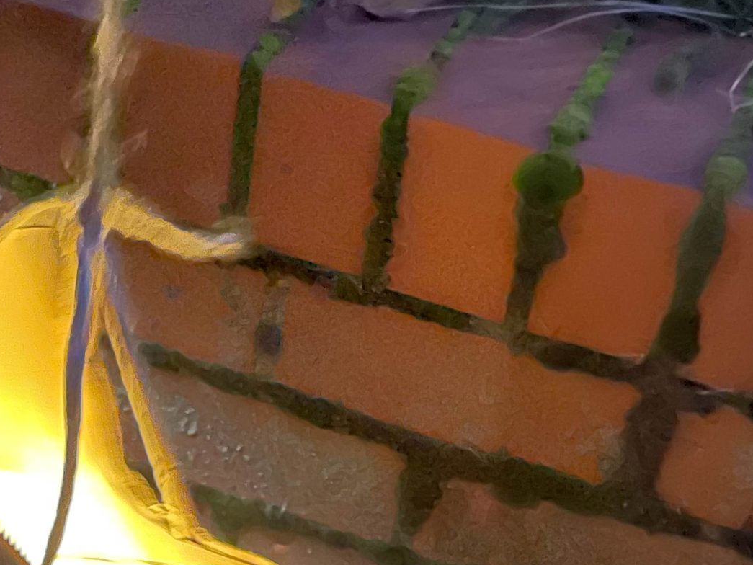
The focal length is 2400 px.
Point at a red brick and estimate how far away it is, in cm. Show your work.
Location: (448, 384)
Edge pixels: (282, 329), (617, 439)
Size in the image = √((617 − 282)² + (439 − 329)²) = 353 px
Real size ≈ 20.0 cm
Depth = focal length × real size / size in the image = 2400 × 20.0 / 353 = 136.0 cm
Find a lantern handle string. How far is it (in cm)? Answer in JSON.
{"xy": [112, 11], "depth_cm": 85.5}
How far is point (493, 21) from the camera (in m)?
1.33
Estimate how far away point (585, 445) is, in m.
1.34
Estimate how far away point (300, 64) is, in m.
1.28
